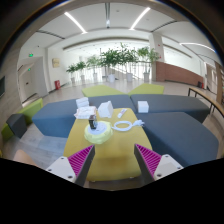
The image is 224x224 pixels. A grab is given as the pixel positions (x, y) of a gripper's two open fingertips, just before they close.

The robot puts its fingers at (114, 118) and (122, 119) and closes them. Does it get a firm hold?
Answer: No

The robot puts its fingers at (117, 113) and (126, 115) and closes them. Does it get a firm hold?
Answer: Yes

